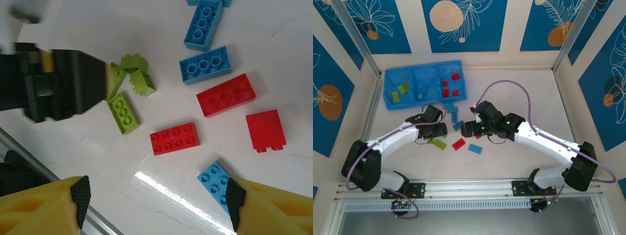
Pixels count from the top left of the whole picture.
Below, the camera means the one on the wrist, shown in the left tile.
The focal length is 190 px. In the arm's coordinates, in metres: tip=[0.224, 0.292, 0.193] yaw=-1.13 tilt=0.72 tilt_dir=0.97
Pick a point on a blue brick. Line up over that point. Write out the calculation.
Blue brick: at (215, 180)
Where the gripper would land: (212, 159)
Offset right in the picture ≈ 0.005 m
Offset up in the picture ≈ -0.024 m
Picture right, in the arm's axes = (cos(yaw), sin(yaw)) = (cos(-1.13), sin(-1.13)) = (0.427, -0.904)
Picture up, in the arm's axes = (-sin(yaw), cos(yaw)) = (0.904, 0.427)
Move = offset right × picture right + offset up × picture up = 0.005 × (0.427, -0.904) + (-0.024) × (0.904, 0.427) = (-0.020, -0.015) m
Target = tip + move = (0.224, 0.292) + (-0.020, -0.015) = (0.204, 0.277) m
Length of the move = √((-0.020)² + (-0.015)²) = 0.025 m
Lined up to begin with (within 0.02 m)? 0.025 ≥ 0.02, so no
